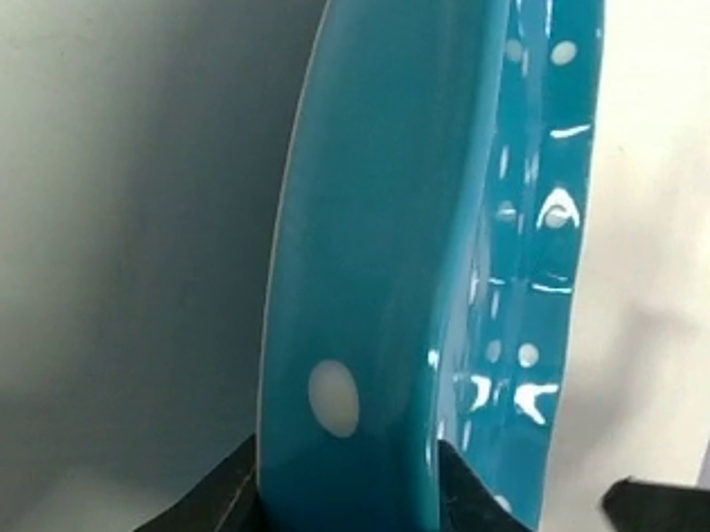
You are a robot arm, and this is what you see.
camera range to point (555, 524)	15 inches
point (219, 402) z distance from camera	7 inches
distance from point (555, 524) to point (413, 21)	12 inches
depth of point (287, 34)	7 inches
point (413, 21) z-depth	4 inches
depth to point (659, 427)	19 inches
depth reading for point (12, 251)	5 inches
